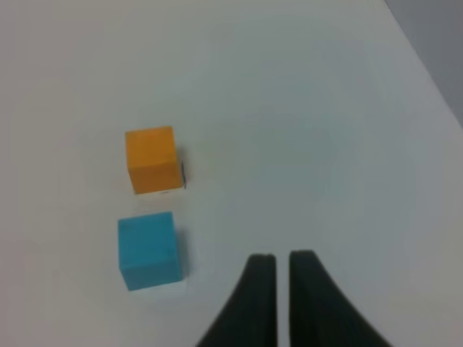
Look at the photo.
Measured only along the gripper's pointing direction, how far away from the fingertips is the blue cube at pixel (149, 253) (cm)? 20.7
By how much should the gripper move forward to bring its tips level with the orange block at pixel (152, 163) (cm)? 27.8
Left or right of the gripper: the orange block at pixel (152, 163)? left
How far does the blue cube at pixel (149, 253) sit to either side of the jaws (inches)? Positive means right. -3.1
